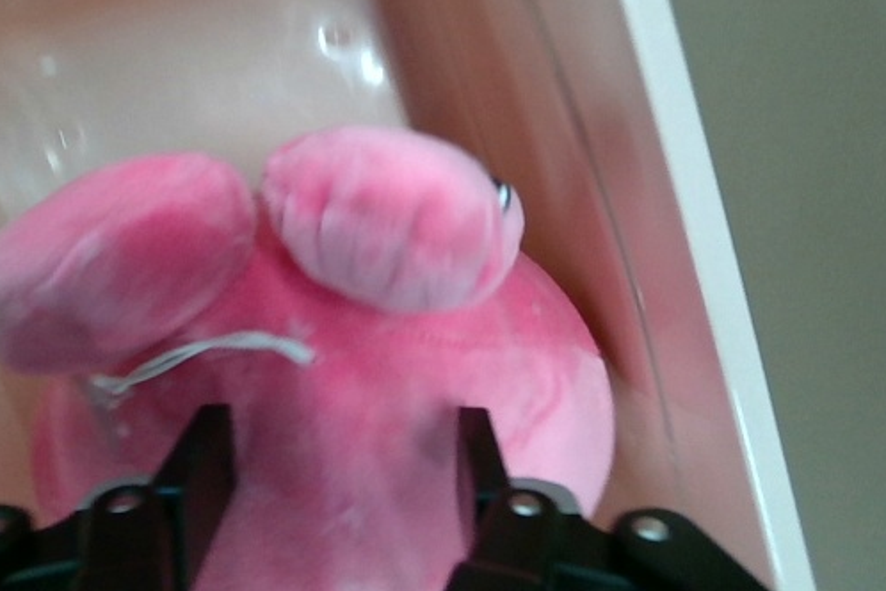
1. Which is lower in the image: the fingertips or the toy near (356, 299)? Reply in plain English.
In the image, the fingertips appear lower than the toy near (356, 299).
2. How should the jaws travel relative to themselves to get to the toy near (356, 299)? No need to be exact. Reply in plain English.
Looks like 0 centimetres right, 3 centimetres up and 1 centimetre forward.
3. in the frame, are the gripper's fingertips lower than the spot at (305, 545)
No.
